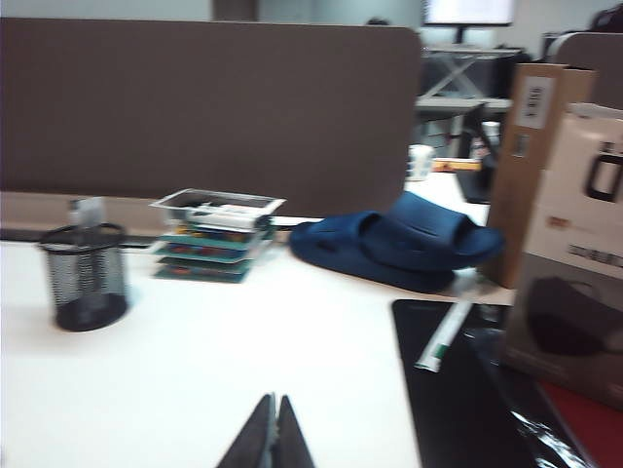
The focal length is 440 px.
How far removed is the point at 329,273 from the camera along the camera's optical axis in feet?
2.16

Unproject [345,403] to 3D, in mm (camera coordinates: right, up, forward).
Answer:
(26, -156, 406)

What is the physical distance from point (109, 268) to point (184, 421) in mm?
211

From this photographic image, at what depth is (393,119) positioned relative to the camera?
74.4cm

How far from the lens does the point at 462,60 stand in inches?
139.83

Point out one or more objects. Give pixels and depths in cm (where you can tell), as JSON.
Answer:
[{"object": "cardboard box", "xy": [541, 166]}, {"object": "black mat", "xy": [457, 390], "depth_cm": 42.2}]

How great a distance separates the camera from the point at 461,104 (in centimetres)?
351.7

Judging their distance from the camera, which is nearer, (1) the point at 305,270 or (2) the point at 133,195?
(1) the point at 305,270

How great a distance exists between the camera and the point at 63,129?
2.584 ft

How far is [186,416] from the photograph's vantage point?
38.5cm

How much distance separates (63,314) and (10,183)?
48.3cm

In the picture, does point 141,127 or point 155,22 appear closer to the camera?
point 155,22

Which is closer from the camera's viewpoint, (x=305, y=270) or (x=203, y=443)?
(x=203, y=443)

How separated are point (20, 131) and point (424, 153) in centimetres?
89.7

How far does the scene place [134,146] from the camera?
2.598 feet

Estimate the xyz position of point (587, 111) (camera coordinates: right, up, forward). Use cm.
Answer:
(22.1, 9.8, 36.3)

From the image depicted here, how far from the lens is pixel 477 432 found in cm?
37.4

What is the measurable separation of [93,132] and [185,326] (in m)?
0.46
